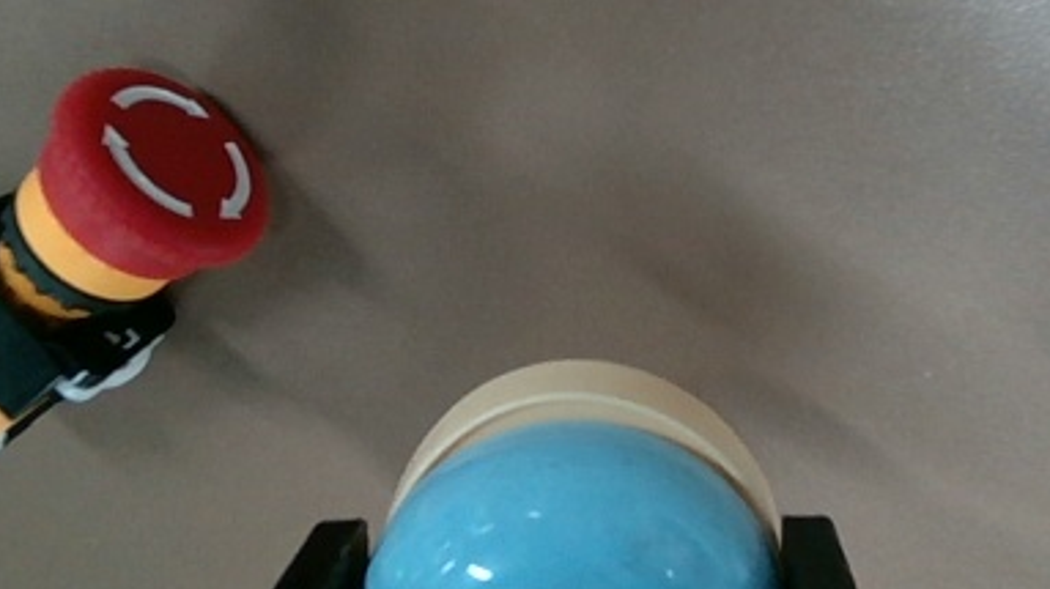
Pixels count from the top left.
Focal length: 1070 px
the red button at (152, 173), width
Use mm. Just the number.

36

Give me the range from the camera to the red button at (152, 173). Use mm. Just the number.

167

